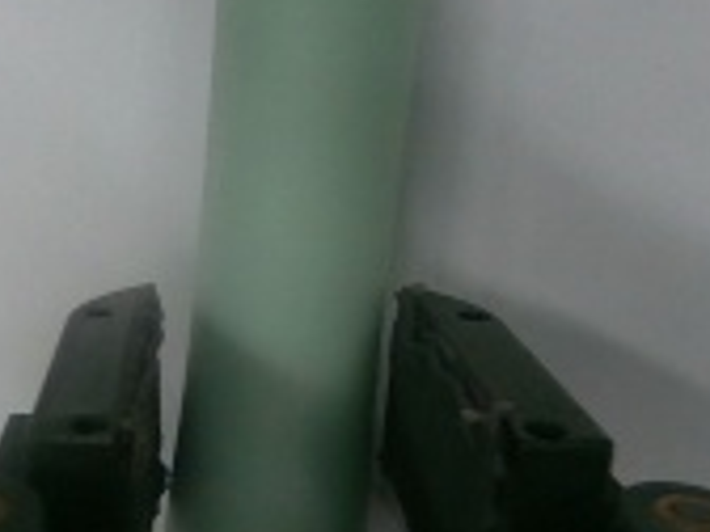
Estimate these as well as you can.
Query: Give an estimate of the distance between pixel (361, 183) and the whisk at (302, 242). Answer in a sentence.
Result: The segment joining pixel (361, 183) and the whisk at (302, 242) has a length of 0.3 inches.
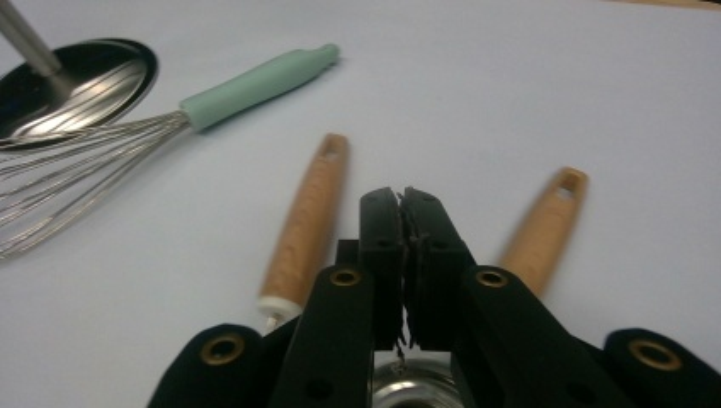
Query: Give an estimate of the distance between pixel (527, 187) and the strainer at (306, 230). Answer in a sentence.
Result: The segment joining pixel (527, 187) and the strainer at (306, 230) has a length of 5.1 inches.
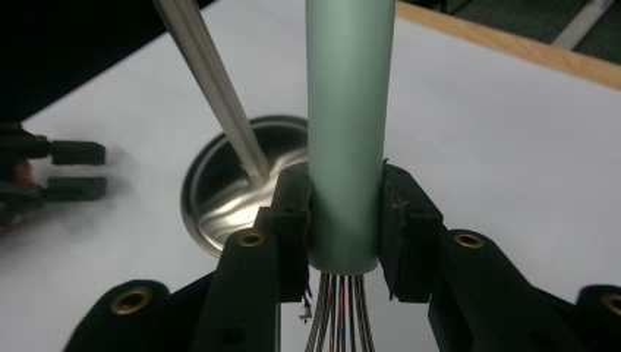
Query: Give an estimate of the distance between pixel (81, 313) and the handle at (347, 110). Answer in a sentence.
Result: The segment joining pixel (81, 313) and the handle at (347, 110) has a length of 10.4 inches.
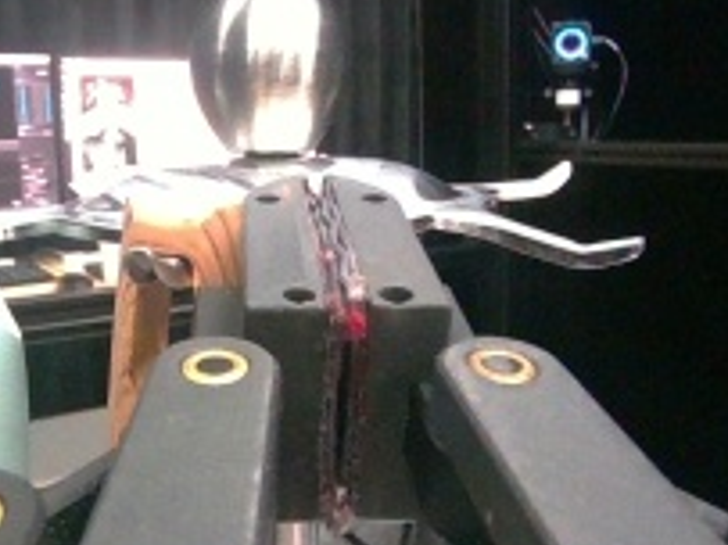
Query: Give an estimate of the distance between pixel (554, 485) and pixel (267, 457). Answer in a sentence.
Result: The segment joining pixel (554, 485) and pixel (267, 457) has a length of 0.8 inches.
